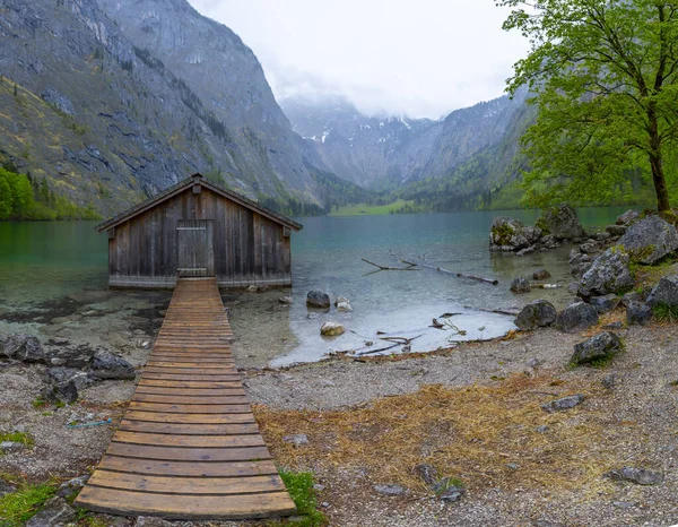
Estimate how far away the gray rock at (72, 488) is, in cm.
590.2
